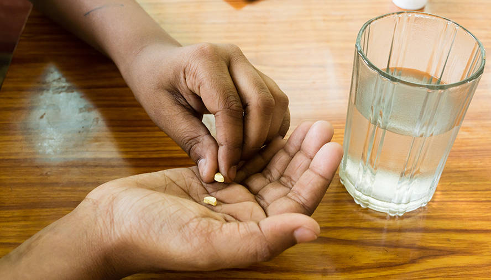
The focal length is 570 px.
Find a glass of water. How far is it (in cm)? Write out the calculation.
Pixel: (406, 107)
Endpoints: (377, 210), (432, 15)
Size in pixels = √((432 - 377)² + (210 - 15)²) = 203 px
True size ≈ 11.5 cm
Distance = focal length × true size / size in pixels = 570 × 11.5 / 203 = 32.3 cm
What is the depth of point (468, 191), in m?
0.35
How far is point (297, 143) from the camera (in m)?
0.35
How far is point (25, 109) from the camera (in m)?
0.41
